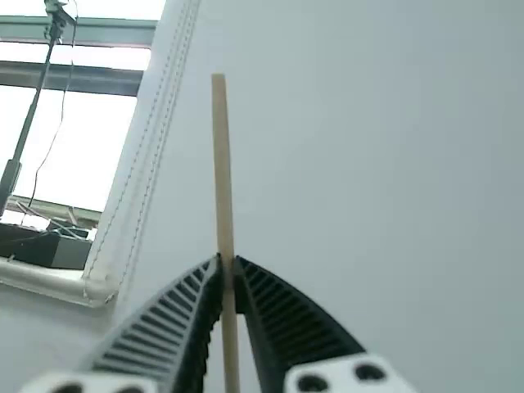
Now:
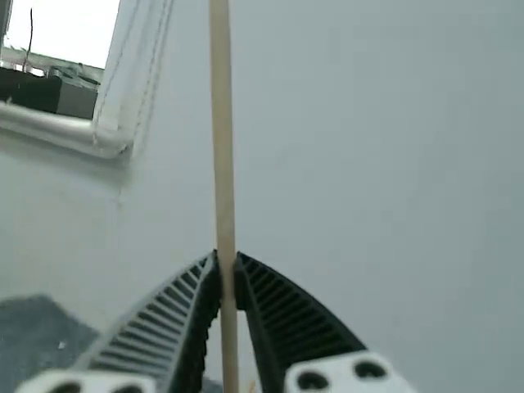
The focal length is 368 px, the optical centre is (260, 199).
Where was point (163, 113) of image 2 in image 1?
[147, 263]
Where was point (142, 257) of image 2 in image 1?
hidden
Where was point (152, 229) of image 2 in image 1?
hidden
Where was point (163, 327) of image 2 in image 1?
on the gripper
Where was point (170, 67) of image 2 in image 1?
[154, 225]
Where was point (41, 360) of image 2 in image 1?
out of view
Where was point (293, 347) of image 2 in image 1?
on the gripper
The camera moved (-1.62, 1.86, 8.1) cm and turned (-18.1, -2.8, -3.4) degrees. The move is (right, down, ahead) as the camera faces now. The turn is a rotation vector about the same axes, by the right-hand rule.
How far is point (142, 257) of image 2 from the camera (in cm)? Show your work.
Match in image 1: hidden, so can't triangulate
Depth ~ 47.1 cm
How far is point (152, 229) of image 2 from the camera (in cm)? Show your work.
Match in image 1: hidden, so can't triangulate
Depth ~ 46.5 cm
